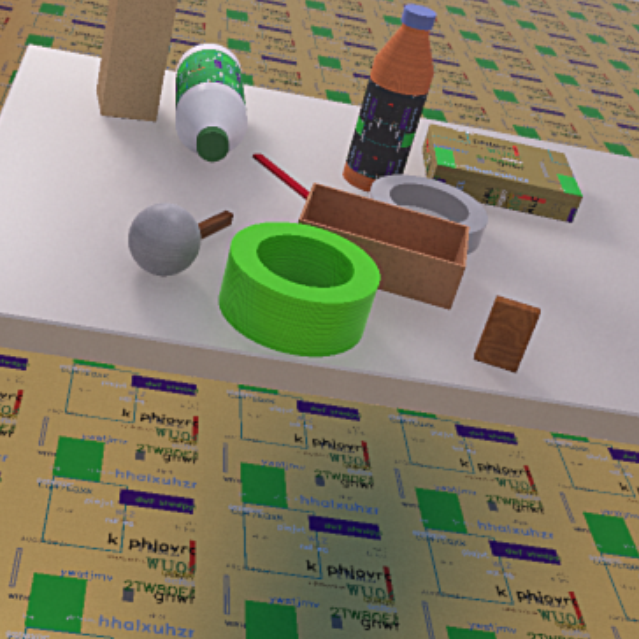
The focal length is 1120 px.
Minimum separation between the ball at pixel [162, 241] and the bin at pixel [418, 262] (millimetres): 88 mm
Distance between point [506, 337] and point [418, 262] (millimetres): 102 mm
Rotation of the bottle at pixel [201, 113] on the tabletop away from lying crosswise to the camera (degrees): 84 degrees
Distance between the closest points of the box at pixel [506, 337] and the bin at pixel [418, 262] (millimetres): 61 mm
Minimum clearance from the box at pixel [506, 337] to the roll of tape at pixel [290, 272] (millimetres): 87 mm
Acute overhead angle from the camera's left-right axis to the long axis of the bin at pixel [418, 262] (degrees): 9 degrees
